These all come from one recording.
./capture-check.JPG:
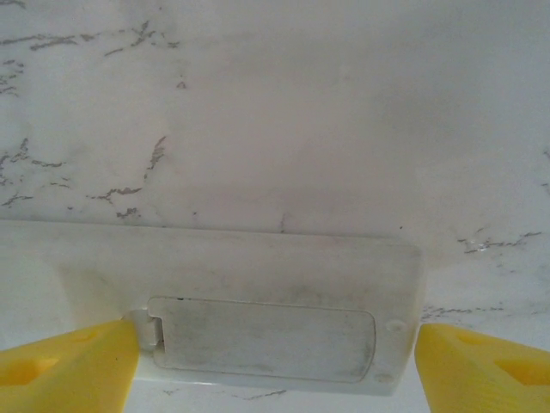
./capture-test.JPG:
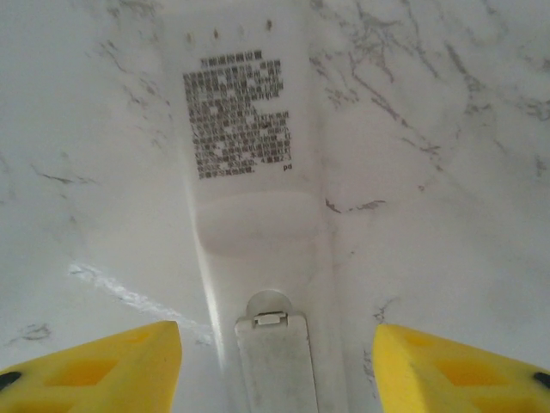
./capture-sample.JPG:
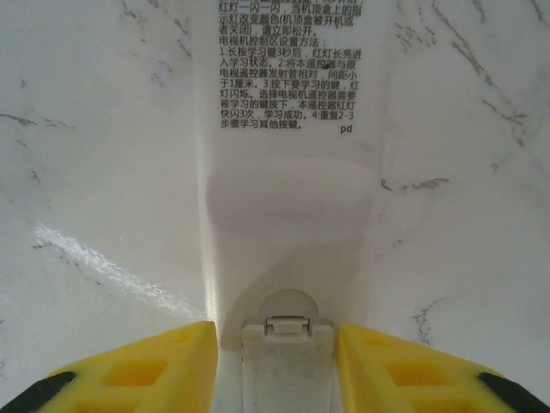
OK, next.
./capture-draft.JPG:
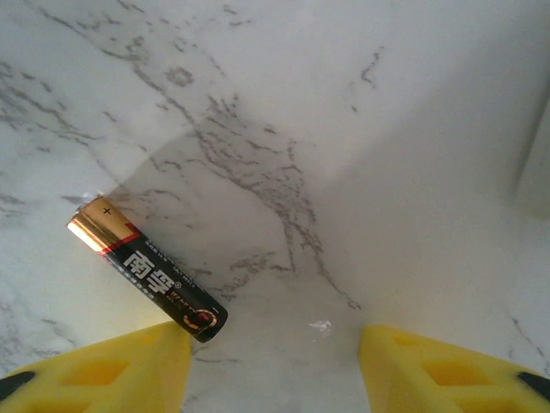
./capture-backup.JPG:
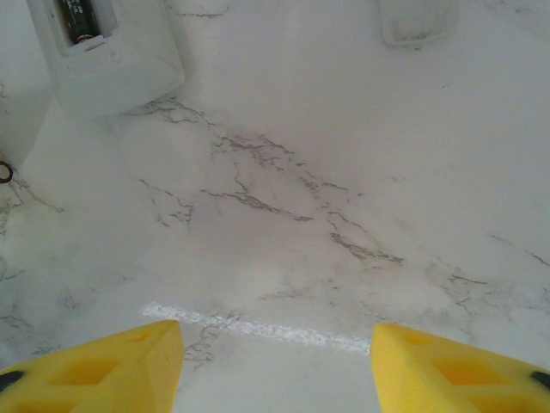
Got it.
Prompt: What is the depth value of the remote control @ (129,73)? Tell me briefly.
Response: Around 12.0 centimeters.

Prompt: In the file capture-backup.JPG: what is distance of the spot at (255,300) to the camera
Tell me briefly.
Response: Somewhere near 14.4 centimeters.

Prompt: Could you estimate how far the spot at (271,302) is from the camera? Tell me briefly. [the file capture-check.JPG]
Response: About 8.7 centimeters from the camera.

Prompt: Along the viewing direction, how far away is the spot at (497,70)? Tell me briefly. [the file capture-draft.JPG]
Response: It's 7.3 centimeters away.

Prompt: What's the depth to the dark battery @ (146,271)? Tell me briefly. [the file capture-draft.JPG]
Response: Maybe 7.7 centimeters.

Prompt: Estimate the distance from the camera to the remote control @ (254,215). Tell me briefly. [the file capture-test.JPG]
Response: I'd estimate 11.5 centimeters.

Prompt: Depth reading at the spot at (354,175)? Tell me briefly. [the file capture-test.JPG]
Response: Roughly 13.0 centimeters from the viewpoint.

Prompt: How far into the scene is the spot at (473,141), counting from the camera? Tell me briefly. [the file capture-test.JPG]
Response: It's roughly 12.6 centimeters from the lens.

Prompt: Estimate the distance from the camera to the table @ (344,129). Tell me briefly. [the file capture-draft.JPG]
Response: I'd estimate 7.7 centimeters.

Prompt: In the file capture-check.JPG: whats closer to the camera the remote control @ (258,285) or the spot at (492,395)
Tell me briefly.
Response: The spot at (492,395) is closest.

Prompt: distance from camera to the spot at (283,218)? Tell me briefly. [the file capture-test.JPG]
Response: The spot at (283,218) sits about 11.5 centimeters away.

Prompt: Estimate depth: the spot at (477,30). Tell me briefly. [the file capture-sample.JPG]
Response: 9.3 centimeters.

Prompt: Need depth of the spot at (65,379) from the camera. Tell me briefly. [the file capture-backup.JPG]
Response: 6.6 centimeters, roughly.

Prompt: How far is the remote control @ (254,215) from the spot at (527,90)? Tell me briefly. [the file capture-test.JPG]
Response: ~10.9 centimeters

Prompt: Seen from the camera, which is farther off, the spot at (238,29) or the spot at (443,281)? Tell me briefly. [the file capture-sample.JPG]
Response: The spot at (443,281) is more distant.

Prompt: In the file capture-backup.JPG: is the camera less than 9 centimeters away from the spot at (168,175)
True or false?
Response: False

